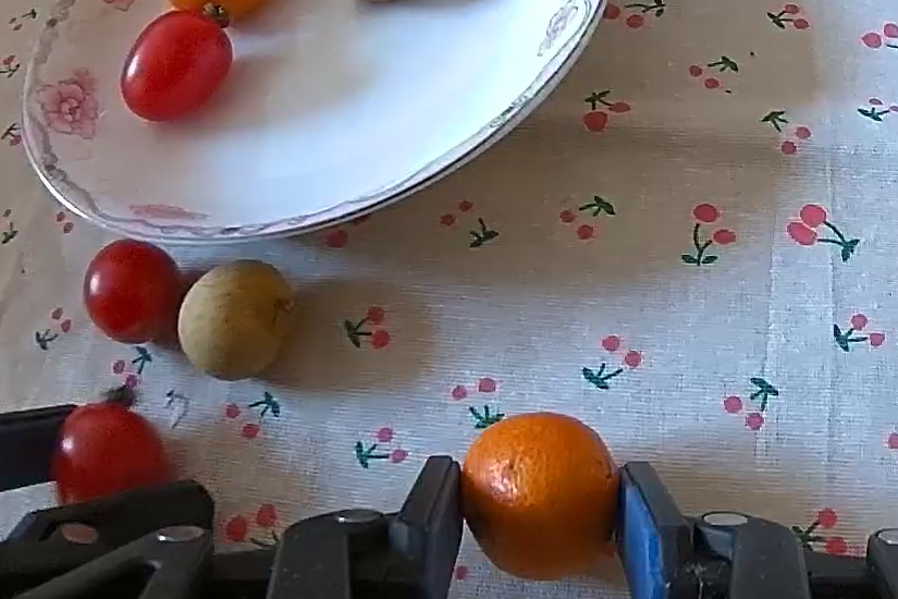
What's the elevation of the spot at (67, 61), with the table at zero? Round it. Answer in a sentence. Measured up from the table, the spot at (67, 61) is at 1 inch.
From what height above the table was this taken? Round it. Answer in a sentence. The lens's height over the table is 7 inches.
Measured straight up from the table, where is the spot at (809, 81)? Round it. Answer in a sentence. Measured up from the table, the spot at (809, 81) is at 0 inches.
